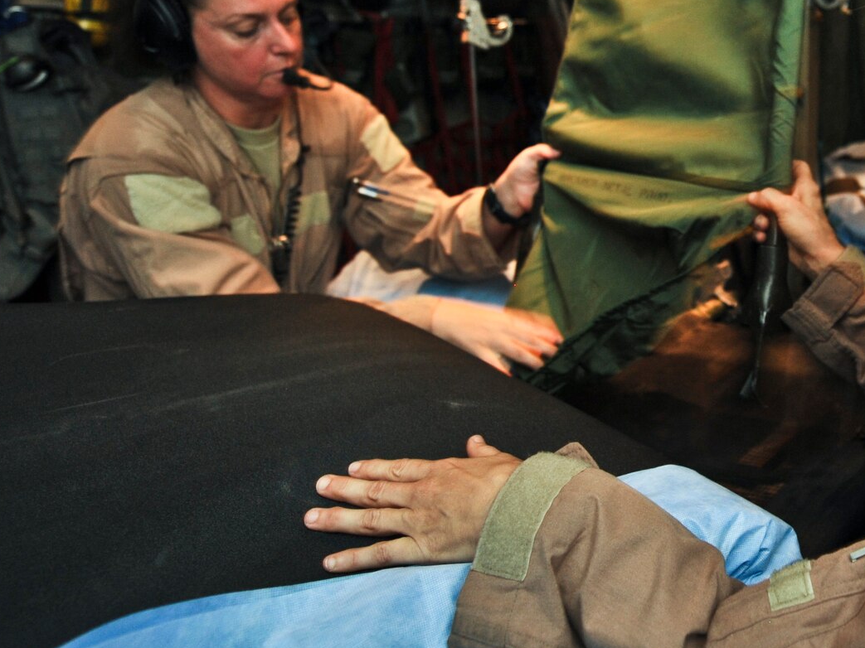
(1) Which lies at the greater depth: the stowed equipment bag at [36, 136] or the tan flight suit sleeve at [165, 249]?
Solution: The stowed equipment bag
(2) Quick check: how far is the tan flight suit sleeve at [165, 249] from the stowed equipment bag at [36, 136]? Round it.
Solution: About 0.9 m
